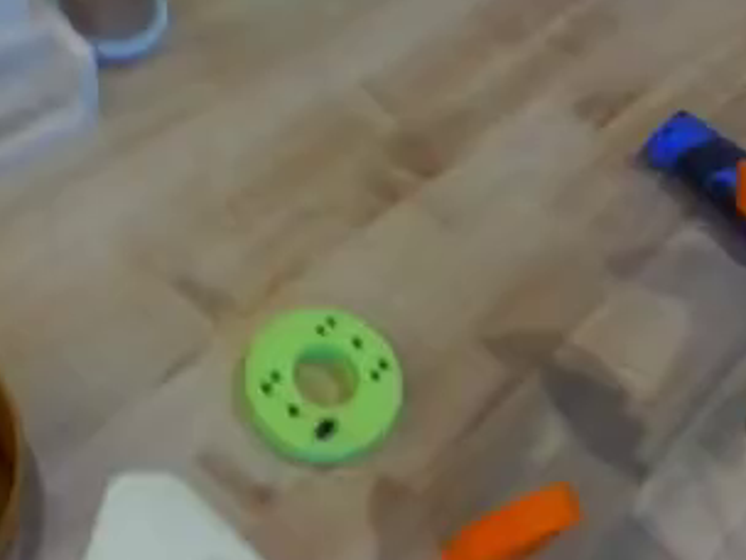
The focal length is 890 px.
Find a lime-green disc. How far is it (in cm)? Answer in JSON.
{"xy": [325, 428], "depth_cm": 48.2}
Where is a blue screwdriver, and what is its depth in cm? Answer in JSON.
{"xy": [690, 153], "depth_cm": 61.6}
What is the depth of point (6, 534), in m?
0.346
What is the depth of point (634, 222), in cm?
61.7
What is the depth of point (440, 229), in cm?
57.9
